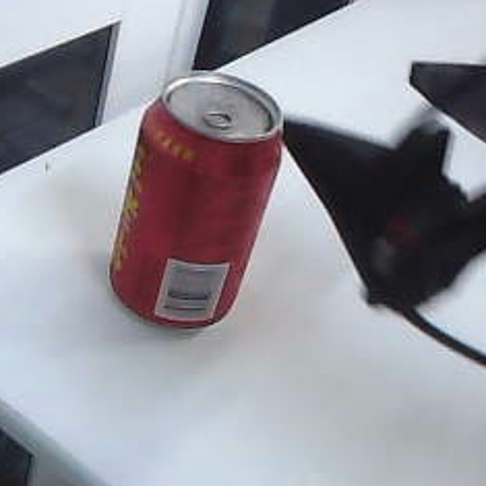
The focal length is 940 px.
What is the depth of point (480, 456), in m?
0.431
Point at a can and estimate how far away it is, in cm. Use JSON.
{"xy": [195, 201], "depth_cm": 40.1}
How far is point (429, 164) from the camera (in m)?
0.305
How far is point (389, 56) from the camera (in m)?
0.739
